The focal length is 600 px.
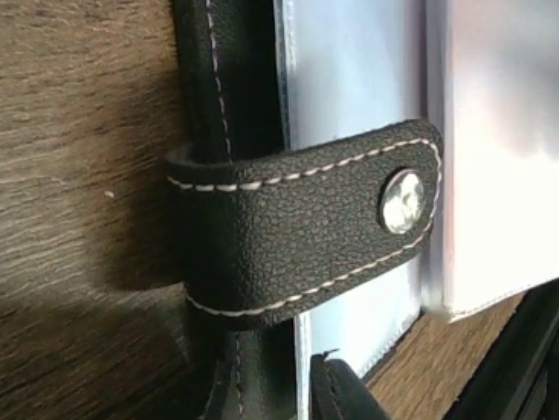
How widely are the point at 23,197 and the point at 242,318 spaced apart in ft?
0.099

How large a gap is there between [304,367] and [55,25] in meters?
0.067

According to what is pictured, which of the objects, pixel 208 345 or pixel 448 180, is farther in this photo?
pixel 448 180

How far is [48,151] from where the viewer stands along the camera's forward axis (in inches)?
2.71

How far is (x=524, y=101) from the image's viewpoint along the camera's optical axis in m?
0.138

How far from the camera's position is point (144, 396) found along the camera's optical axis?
0.285 ft

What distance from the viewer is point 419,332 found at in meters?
0.174

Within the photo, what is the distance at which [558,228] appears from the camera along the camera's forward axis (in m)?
0.154

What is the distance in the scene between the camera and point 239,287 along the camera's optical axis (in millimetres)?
75

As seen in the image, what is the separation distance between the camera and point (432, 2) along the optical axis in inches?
4.96

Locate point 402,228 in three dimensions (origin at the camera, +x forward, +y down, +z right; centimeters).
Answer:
(8.7, 0.3, 1.8)

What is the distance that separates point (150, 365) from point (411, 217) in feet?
0.142

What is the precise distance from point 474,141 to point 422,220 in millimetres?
54

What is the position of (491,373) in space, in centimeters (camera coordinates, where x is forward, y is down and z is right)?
(27.2, 7.3, 9.5)

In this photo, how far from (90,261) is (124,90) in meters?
0.022

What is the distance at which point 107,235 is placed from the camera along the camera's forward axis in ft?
0.254

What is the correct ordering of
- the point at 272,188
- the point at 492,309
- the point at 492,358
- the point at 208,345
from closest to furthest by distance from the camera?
the point at 272,188
the point at 208,345
the point at 492,309
the point at 492,358

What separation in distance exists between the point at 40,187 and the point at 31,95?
1.1 cm

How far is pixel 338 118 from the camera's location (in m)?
0.102

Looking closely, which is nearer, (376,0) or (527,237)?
(376,0)

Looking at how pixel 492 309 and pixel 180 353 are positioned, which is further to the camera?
pixel 492 309

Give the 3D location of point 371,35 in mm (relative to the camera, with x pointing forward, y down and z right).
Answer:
(109, -32, 17)

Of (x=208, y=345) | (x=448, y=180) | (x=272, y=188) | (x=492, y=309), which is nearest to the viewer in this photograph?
(x=272, y=188)
